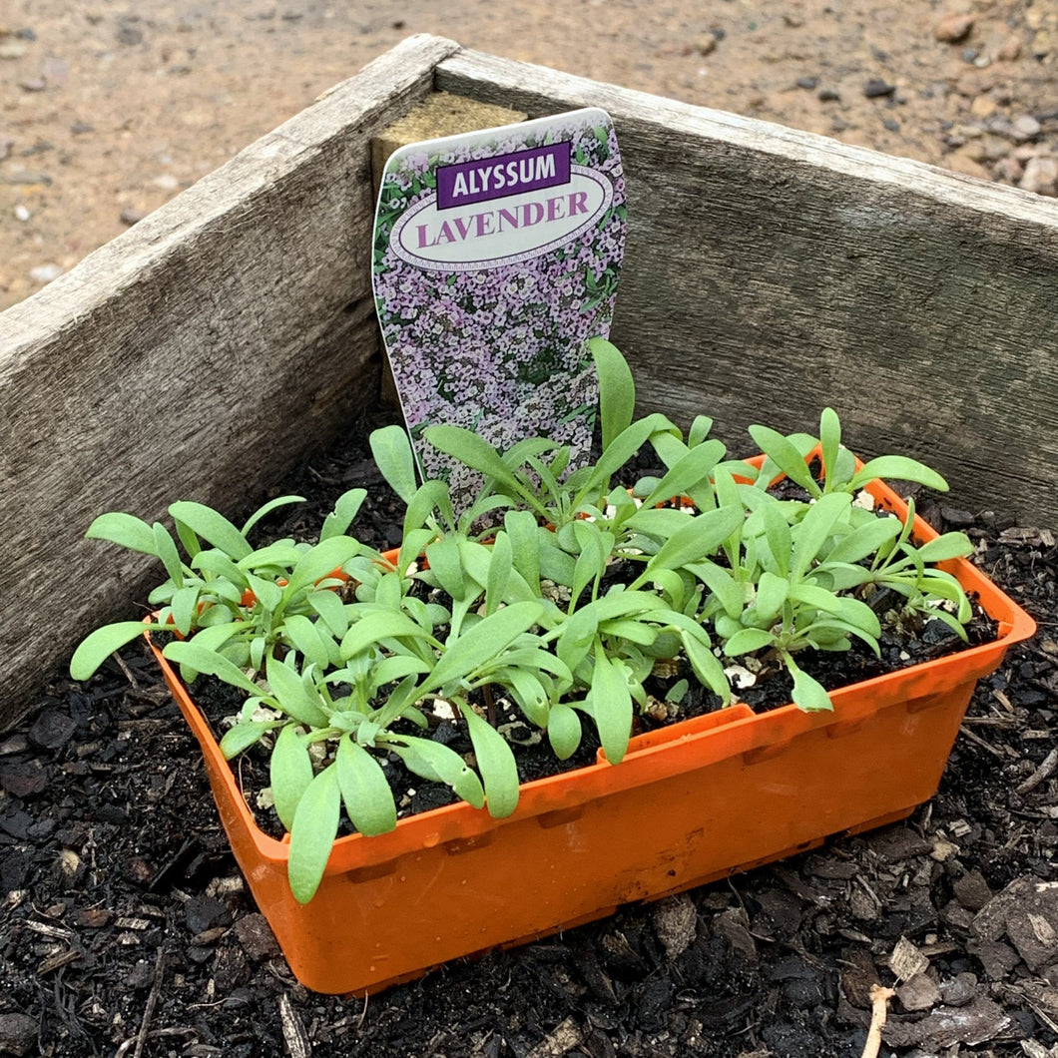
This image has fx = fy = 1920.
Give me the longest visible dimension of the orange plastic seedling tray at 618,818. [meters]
0.184
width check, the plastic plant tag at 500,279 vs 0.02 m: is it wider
yes
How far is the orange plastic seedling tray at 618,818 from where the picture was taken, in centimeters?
42.8
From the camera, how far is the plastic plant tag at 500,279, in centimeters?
43.7
